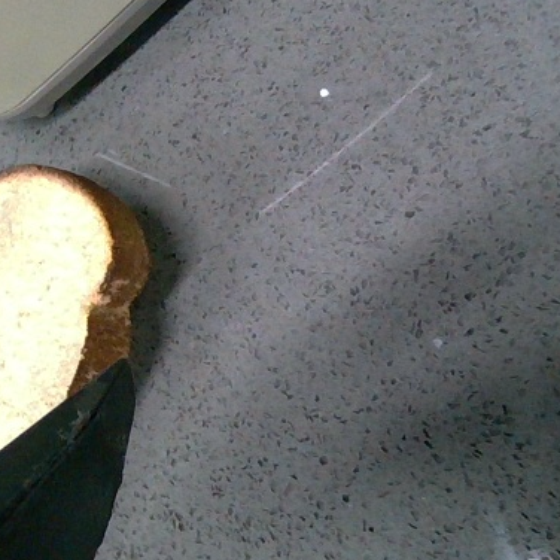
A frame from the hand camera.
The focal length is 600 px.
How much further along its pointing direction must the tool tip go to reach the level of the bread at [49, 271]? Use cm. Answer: 10.5cm or so.
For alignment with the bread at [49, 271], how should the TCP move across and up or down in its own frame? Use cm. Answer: The gripper should go 10.5cm left and 4.7cm down.
